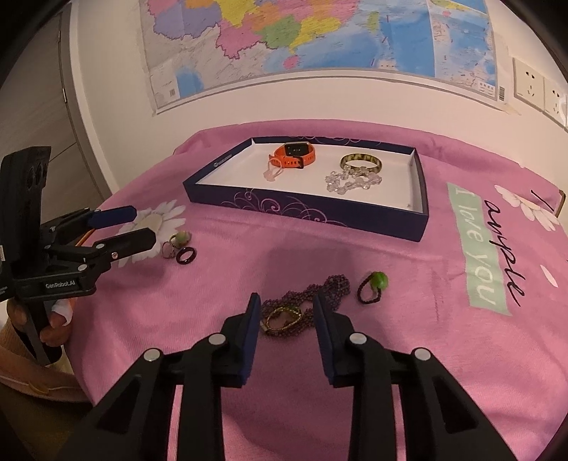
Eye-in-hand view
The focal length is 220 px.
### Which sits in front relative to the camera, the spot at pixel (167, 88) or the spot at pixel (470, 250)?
The closer one is the spot at pixel (470, 250).

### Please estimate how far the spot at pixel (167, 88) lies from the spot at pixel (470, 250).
It's about 78.4cm.

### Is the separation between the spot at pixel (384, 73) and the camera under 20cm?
no

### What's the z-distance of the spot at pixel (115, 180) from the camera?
The spot at pixel (115, 180) sits about 101.7cm away.

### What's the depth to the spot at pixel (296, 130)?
About 40.8cm.

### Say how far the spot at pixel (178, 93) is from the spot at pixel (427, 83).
About 62.9cm, straight-line.

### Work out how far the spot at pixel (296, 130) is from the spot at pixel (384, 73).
Best guess: 22.0cm.

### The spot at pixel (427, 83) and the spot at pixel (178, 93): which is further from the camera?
My answer is the spot at pixel (178, 93).

